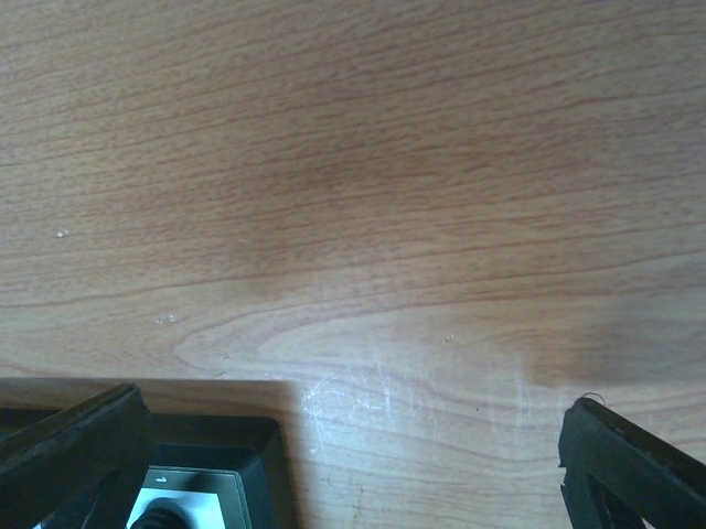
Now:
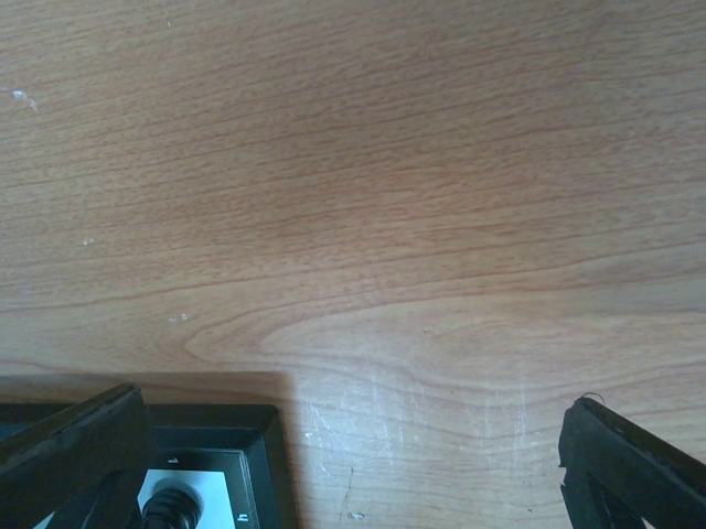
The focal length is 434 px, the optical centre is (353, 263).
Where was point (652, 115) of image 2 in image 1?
out of view
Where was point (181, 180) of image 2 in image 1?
[163, 162]
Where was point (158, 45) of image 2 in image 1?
[131, 0]
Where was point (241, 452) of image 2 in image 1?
[235, 473]
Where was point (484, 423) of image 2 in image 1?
[514, 444]
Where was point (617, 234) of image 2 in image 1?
[686, 228]
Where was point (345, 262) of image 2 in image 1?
[355, 259]
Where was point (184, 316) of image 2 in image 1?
[172, 318]
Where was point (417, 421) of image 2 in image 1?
[436, 440]
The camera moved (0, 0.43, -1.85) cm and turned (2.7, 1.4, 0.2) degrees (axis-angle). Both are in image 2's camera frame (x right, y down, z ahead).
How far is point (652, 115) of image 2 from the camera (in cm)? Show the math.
Same point in image 1: out of view, so can't triangulate
Estimated depth ~ 10.3 cm
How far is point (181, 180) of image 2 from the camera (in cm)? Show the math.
Same point in image 1: (163, 162)
Lens distortion: small
Without the rotation = (163, 162) rotated by (-2.7, -1.4, -0.2) degrees = (152, 183)
Disparity in x = 152 - 181 = -29 px
Pixels from centre = 152 - 353 = -201 px
Depth = (focal length * move right - pixels from centre * move ahead) / disparity = (434 * 0 - (-201) * (-1.85)) / (-29) = (0 - 371.85) / (-29) = -371.85 / (-29) = 12.8 cm
